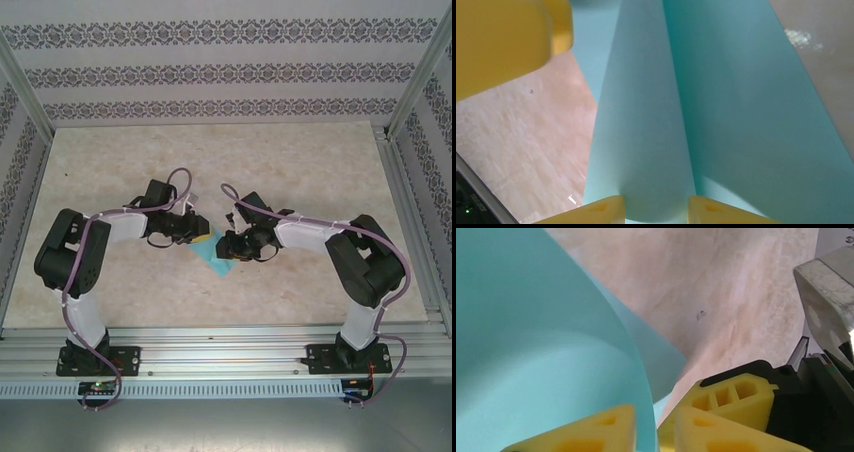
**Figure out whether the sheet at (498,336) lies left or right of the hand. Tell me briefly.**
The answer is left.

**Report the distance the sheet at (498,336) lies ahead of the fingertips along the gripper's heading. Measure in centimeters. Tell me briefly.**
I'd say 1.1 cm.

